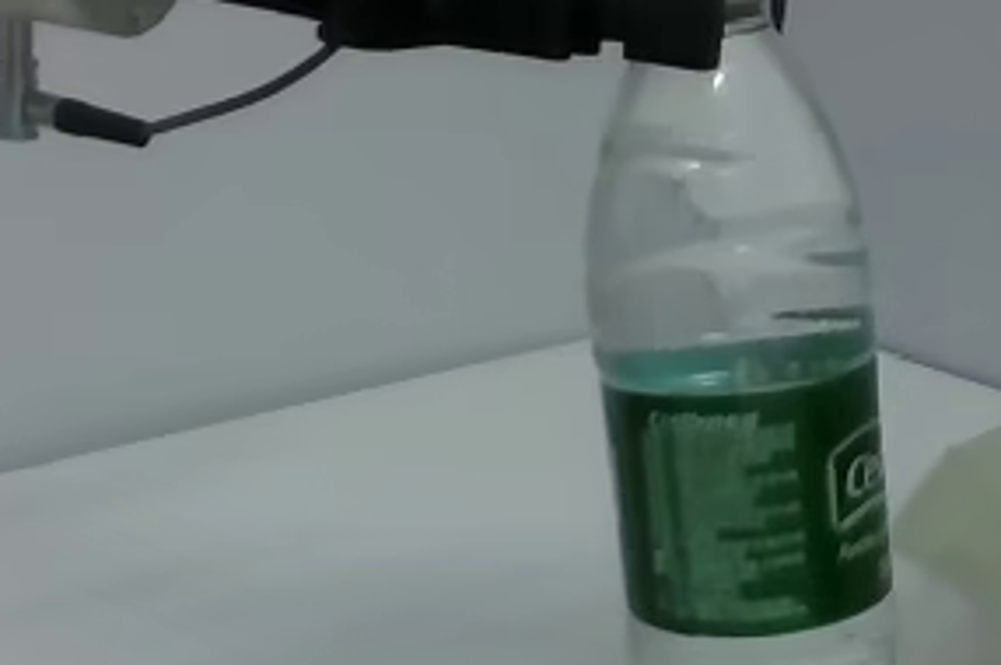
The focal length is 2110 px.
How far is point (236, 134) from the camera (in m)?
0.900
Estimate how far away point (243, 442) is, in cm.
88.3
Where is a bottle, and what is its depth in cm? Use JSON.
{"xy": [729, 299], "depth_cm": 44.7}
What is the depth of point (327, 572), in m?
0.714
